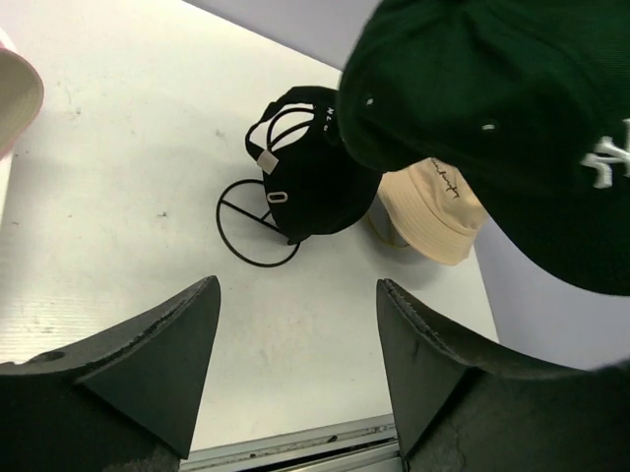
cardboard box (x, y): Not in view.
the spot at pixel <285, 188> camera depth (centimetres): 39.9
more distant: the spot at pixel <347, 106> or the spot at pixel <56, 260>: spot at pixel <56, 260>
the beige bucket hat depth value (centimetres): 60.2
